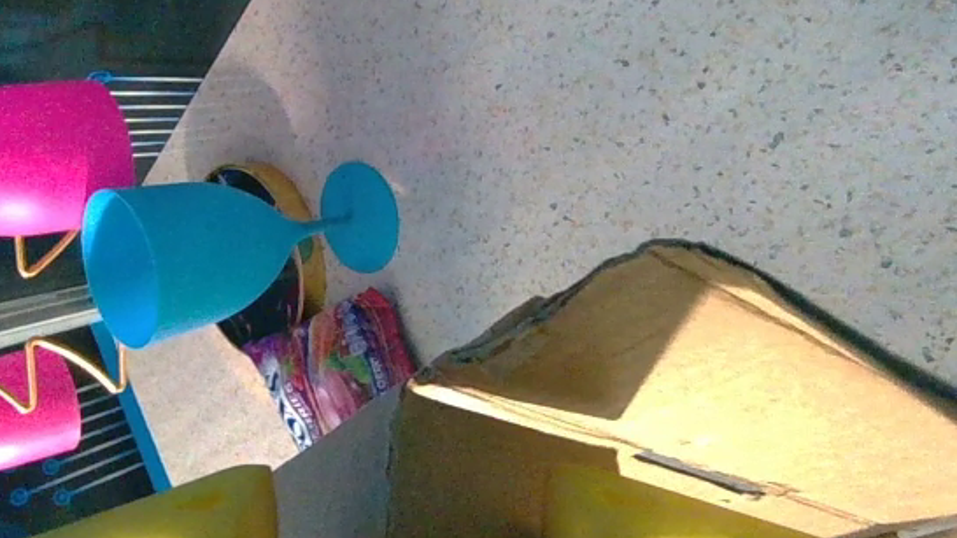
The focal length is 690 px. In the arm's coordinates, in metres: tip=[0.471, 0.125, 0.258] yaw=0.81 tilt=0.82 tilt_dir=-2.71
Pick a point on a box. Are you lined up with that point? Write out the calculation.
Box: pixel (679, 370)
Where the gripper would land if it went straight down: (408, 500)
Error right in the image ~ 0.019 m
Error up in the image ~ 0.012 m
Image right, in the arm's axes = (cos(yaw), sin(yaw)) = (cos(0.81), sin(0.81)) = (0.689, 0.724)
Image up, in the arm's axes = (-sin(yaw), cos(yaw)) = (-0.724, 0.689)
Move = error right * image right + error up * image up = 0.019 * (0.689, 0.724) + 0.012 * (-0.724, 0.689) = (0.004, 0.022) m
Target = tip + move = (0.471, 0.125) + (0.004, 0.022) = (0.475, 0.147) m
Length of the move = sqrt(0.004**2 + 0.022**2) = 0.022 m
Lined up (within 0.02 m)? 0.022 >= 0.02, so no
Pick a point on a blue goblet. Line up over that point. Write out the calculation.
Blue goblet: pixel (179, 254)
Where the gripper would land if it went straight down: (408, 500)
Error right in the image ~ -0.239 m
Error up in the image ~ -0.012 m (as if seen from straight overhead; perspective puts the point's pixel above the landing spot)
Image right, in the arm's axes = (cos(yaw), sin(yaw)) = (cos(0.81), sin(0.81)) = (0.689, 0.724)
Image up, in the arm's axes = (-sin(yaw), cos(yaw)) = (-0.724, 0.689)
Move = error right * image right + error up * image up = -0.239 * (0.689, 0.724) + (-0.012) * (-0.724, 0.689) = (-0.156, -0.181) m
Target = tip + move = (0.471, 0.125) + (-0.156, -0.181) = (0.315, -0.056) m
Length of the move = sqrt((-0.156)**2 + (-0.181)**2) = 0.239 m
Already lined up (within 0.02 m)? 0.239 >= 0.02, so no
